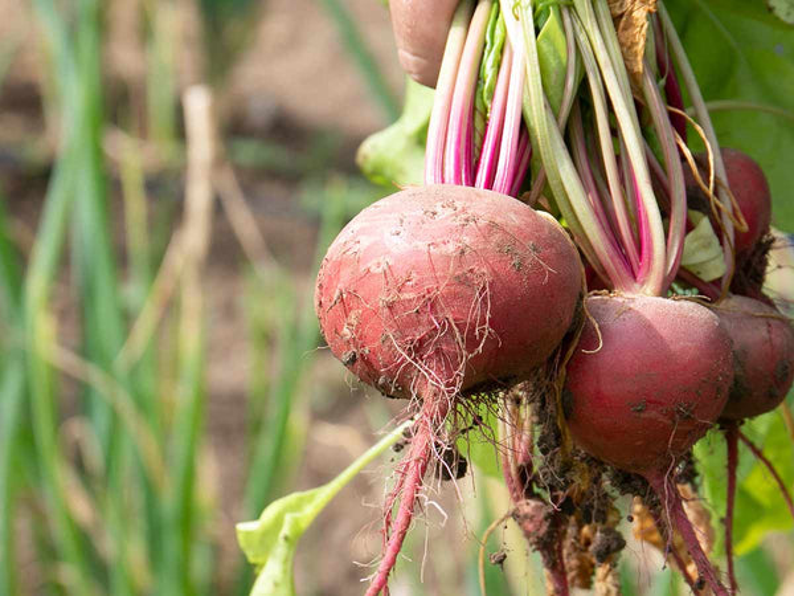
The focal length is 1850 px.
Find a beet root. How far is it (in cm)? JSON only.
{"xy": [446, 290], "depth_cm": 59.4}
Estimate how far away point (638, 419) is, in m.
0.610
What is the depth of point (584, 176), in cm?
63.8
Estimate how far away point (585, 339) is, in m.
0.621
